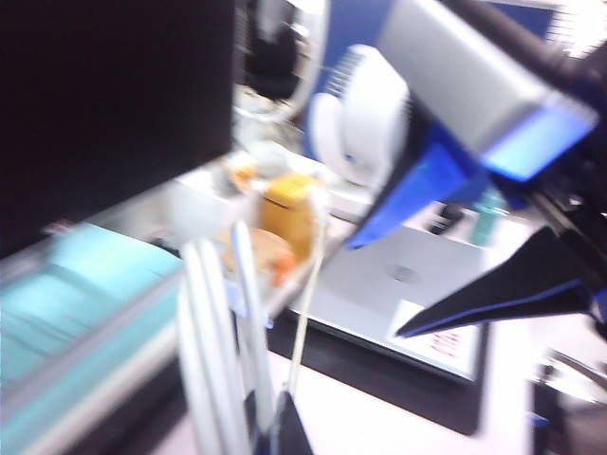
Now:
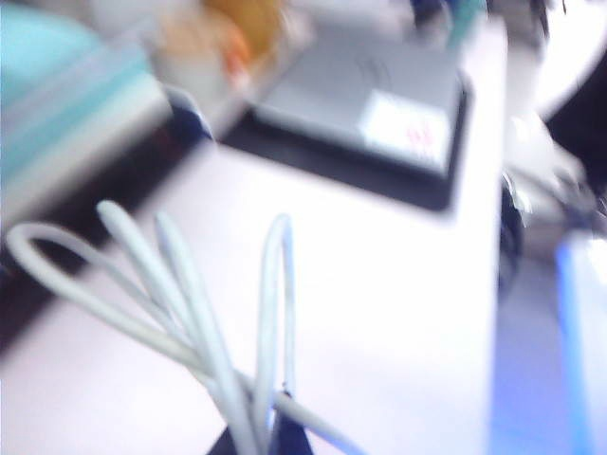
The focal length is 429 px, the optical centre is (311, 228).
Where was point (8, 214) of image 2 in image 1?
[80, 430]
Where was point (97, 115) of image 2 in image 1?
[165, 333]
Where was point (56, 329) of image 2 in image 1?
out of view
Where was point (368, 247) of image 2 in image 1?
out of view
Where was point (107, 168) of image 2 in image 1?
[166, 380]
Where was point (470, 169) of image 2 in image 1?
[500, 377]
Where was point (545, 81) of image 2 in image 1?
hidden
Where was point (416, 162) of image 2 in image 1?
[445, 371]
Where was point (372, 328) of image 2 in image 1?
out of view
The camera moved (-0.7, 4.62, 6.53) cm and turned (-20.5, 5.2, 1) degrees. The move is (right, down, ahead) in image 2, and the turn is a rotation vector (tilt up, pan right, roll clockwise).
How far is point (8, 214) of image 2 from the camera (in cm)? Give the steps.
Match in image 1: (80, 430)
Lens distortion: small
Without the rotation = (80, 430) rotated by (20.5, -5.2, -1) degrees = (55, 273)
Parallax in y = 273 - 214 = 59 px
Pixels from centre = 273 - 228 = 45 px
Depth = (focal length × move down - pixels from centre × move ahead) / parallax = (429 × 4.62 - 45 × 6.53) / 59 = (1981.98 - 293.85) / 59 = 1688.13 / 59 = 28.6 cm
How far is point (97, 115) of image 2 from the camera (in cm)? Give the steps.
Match in image 1: (165, 333)
Lens distortion: small
Without the rotation = (165, 333) rotated by (20.5, -5.2, -1) degrees = (124, 181)
Parallax in y = 181 - 115 = 66 px
Pixels from centre = 181 - 228 = -47 px
Depth = (focal length × move down - pixels from centre × move ahead) / parallax = (429 × 4.62 - (-47) × 6.53) / 66 = (1981.98 - (-306.91)) / 66 = 2288.89 / 66 = 34.7 cm
